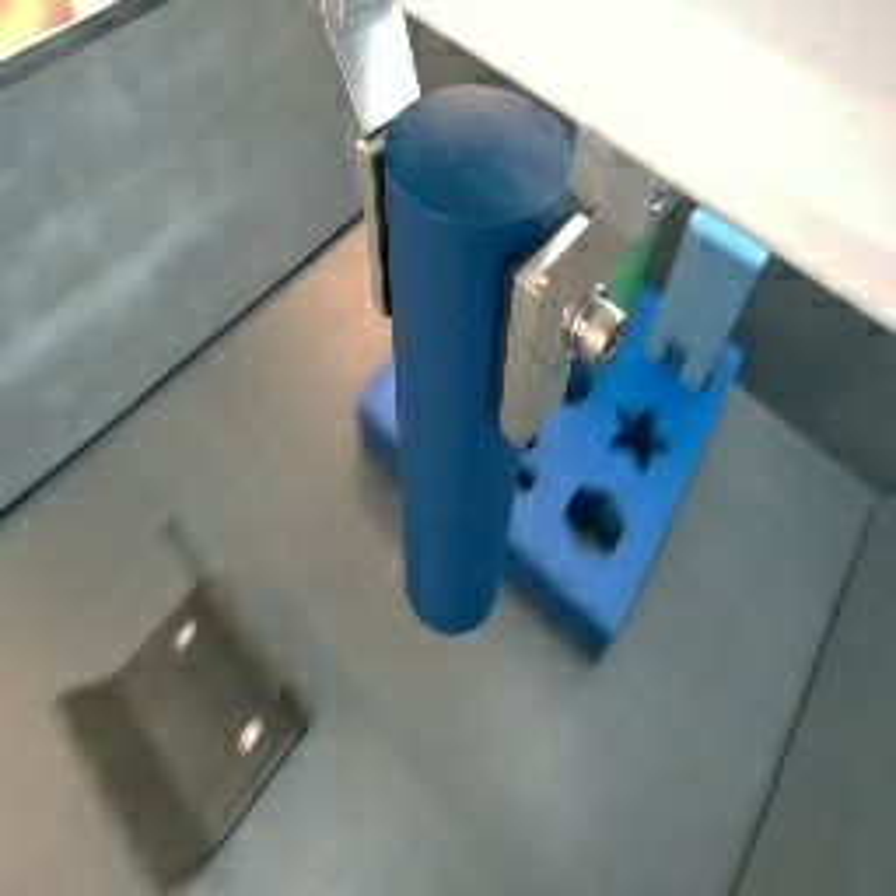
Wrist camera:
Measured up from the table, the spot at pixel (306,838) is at 0.0 inches.
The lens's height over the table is 15.5 inches.
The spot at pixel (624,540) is 1.9 inches above the table.
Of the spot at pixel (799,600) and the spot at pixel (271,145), the spot at pixel (799,600) is lower.
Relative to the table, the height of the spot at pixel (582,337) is 12.2 inches.
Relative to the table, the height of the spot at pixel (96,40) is 5.9 inches.
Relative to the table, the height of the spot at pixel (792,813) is 0.7 inches.
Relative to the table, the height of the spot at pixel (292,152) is 2.1 inches.
